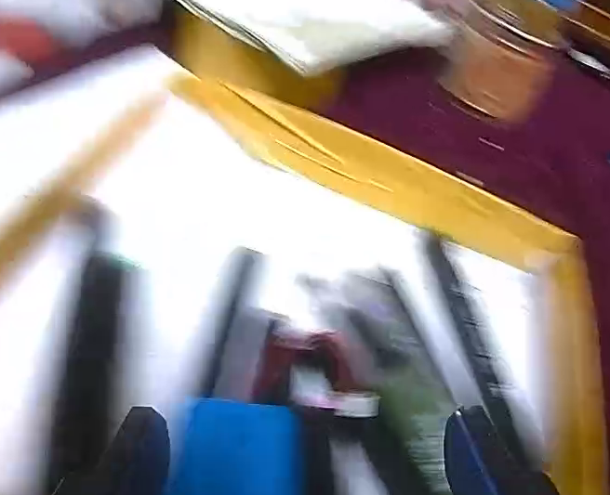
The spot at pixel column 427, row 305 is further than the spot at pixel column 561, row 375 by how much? 4 centimeters
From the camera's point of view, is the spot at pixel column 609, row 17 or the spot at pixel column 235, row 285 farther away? the spot at pixel column 609, row 17
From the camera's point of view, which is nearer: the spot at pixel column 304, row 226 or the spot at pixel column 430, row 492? the spot at pixel column 430, row 492
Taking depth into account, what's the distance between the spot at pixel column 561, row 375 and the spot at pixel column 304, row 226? 14 centimeters
